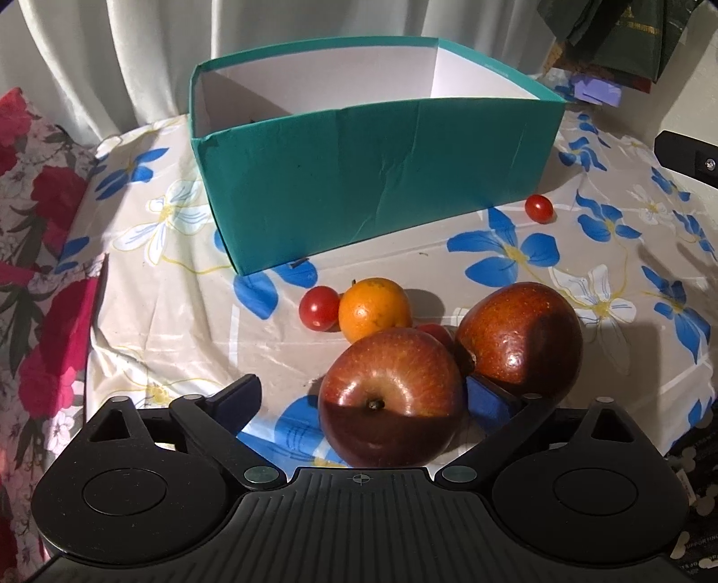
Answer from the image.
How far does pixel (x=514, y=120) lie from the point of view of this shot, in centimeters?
Estimated at 20.3 cm.
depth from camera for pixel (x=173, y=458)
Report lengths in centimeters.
6.0 cm or so.
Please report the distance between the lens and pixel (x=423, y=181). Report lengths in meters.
About 0.222 m from the camera.
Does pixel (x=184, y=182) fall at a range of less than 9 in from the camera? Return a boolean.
false
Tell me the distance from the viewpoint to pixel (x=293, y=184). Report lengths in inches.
Its depth is about 7.2 in.
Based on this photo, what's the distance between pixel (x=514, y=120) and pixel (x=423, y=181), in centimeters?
Estimated: 8.7 cm.
